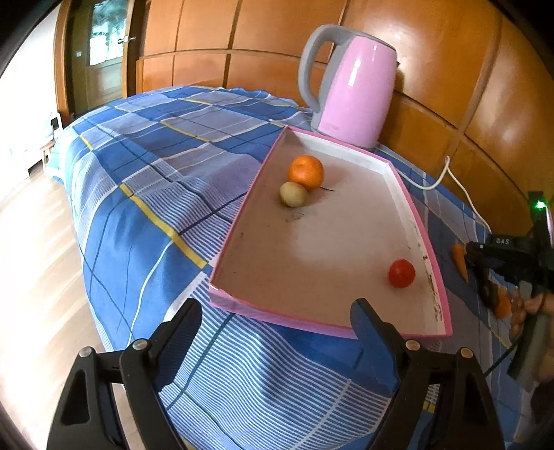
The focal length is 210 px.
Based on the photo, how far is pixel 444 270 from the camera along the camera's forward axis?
0.694ft

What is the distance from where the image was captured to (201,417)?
10.7 centimetres

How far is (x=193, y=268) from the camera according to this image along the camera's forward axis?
153mm

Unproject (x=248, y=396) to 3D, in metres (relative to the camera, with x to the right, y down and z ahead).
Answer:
(-0.018, 0.101, 0.111)

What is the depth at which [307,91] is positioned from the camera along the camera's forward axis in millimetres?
313

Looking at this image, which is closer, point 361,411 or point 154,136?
point 361,411

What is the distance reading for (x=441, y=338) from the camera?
116mm

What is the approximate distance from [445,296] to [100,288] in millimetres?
345

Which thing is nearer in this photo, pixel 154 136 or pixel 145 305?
pixel 145 305

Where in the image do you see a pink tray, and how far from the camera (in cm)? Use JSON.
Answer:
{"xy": [242, 210], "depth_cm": 16.1}

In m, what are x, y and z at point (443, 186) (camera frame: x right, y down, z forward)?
(0.429, -0.142, 0.406)

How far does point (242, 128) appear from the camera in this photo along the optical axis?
355 millimetres

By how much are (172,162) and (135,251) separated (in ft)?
0.455

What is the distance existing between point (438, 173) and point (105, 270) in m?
0.689

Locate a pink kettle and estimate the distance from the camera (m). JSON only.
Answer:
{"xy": [354, 89], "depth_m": 0.282}

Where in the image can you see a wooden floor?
(30, 277)

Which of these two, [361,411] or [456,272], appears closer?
[361,411]

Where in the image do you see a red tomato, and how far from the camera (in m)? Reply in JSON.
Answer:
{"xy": [400, 273], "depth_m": 0.159}

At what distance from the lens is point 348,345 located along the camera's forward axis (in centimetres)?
13.4

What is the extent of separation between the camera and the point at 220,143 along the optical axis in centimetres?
29.9

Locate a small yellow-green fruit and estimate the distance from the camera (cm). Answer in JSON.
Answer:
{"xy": [293, 194], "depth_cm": 20.1}

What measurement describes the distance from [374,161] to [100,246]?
0.408m
